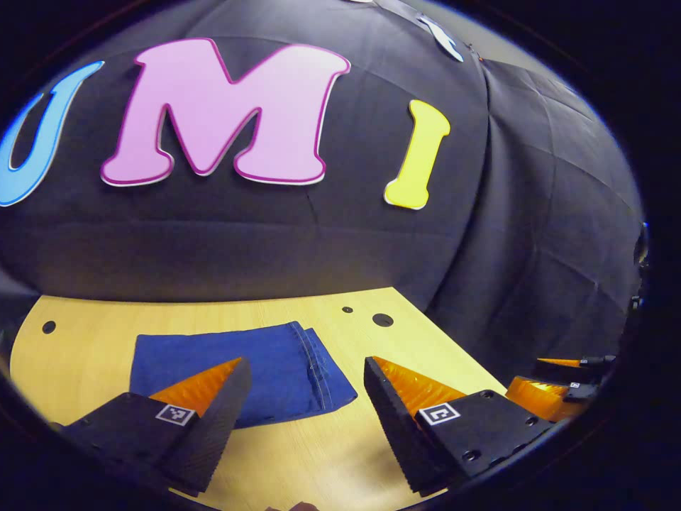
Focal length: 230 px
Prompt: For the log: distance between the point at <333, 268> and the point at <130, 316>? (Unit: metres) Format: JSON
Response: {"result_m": 0.526}

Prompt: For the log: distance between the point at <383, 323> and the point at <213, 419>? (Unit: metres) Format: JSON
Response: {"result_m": 0.539}

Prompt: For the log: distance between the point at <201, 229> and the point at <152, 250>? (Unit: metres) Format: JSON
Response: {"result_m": 0.125}

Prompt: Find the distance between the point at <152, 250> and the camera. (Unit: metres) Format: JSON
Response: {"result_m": 0.334}

